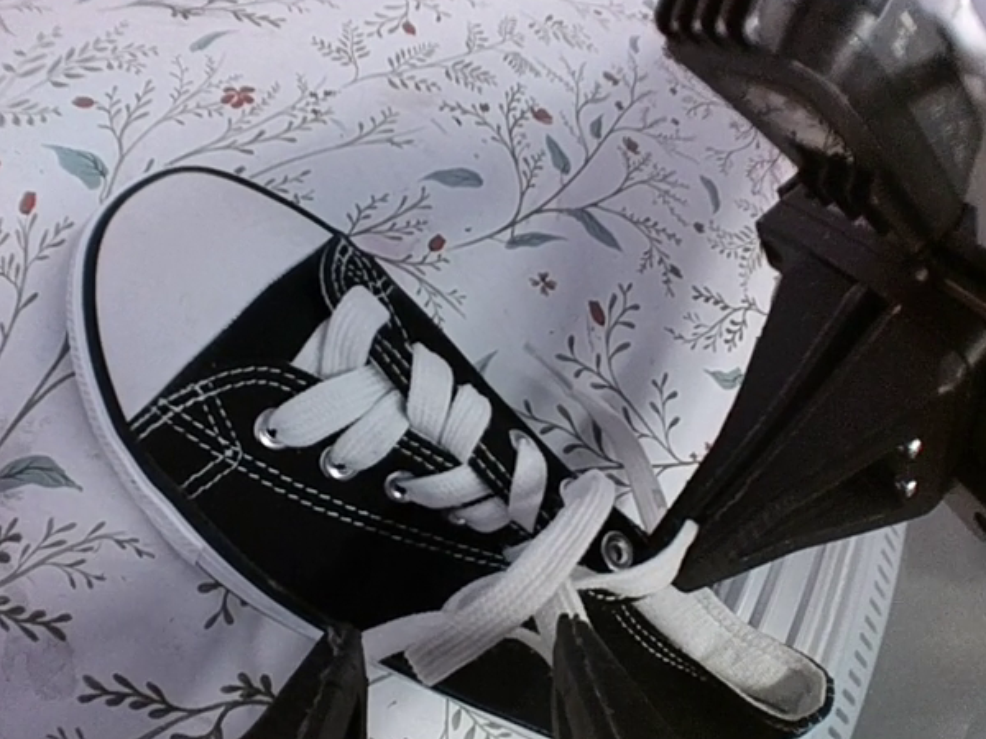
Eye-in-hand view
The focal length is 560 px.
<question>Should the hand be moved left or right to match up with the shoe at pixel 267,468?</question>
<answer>left</answer>
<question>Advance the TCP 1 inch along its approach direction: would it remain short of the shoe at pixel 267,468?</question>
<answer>yep</answer>
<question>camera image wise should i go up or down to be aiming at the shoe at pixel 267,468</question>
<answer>up</answer>
